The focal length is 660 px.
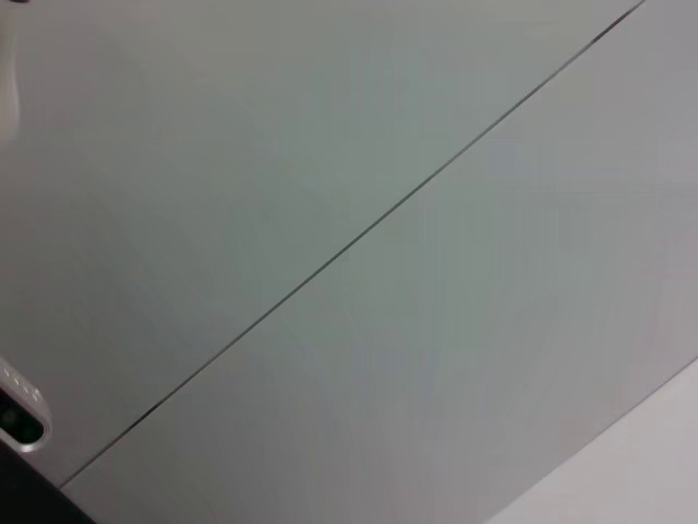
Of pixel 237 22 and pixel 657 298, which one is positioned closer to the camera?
pixel 237 22

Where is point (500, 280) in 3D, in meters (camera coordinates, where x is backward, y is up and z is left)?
(-0.782, -0.019, -0.170)

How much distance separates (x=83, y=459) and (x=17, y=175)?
0.326 m

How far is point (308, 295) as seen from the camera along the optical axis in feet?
2.463

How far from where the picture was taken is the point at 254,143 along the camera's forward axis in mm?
698

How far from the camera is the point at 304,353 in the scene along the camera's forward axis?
76.8cm

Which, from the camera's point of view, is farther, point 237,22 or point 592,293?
point 592,293

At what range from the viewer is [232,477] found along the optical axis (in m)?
0.793

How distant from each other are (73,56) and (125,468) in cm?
45.6

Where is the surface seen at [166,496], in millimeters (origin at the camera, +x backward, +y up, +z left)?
(-787, -274, 224)

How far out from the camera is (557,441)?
84.9 cm

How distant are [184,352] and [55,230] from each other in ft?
0.614

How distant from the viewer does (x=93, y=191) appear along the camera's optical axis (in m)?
0.686

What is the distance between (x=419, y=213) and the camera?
0.746 meters

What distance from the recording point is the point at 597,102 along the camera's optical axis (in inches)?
29.26

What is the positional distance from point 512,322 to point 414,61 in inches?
12.83

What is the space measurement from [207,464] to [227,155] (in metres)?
0.364

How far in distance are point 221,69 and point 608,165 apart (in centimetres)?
44.3

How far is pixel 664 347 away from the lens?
2.748 feet

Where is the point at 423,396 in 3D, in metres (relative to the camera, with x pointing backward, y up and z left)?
(-0.805, -0.162, -0.082)
